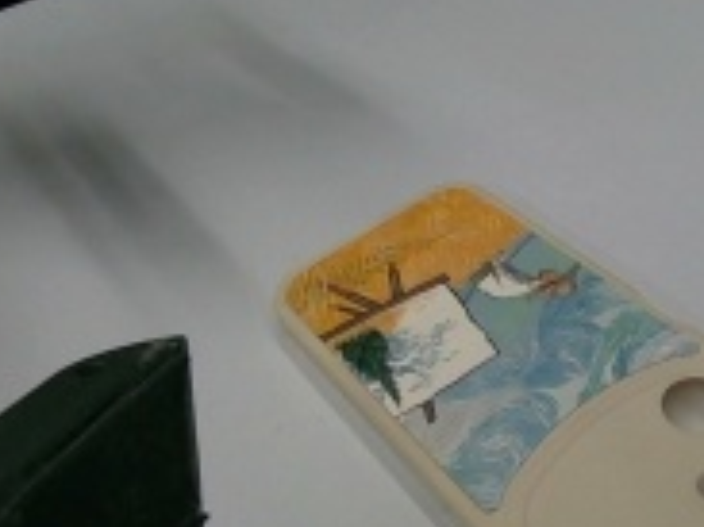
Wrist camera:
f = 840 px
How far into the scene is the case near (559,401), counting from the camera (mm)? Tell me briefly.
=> Its depth is about 206 mm.
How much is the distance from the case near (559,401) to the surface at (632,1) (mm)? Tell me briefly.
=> approx 242 mm
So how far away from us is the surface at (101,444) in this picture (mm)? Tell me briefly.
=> That's 73 mm.
